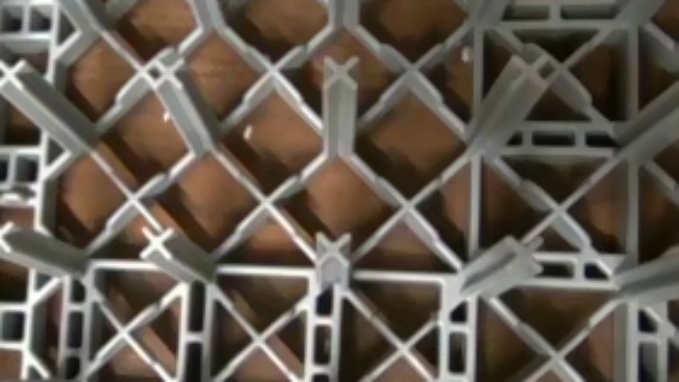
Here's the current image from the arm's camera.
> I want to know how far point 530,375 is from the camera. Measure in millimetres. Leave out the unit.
298
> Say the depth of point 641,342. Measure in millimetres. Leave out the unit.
303
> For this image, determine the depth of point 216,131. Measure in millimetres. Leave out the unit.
312
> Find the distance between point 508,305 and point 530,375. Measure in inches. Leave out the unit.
1.1
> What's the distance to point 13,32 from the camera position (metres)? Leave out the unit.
0.330
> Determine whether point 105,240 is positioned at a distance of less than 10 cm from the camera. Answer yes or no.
No
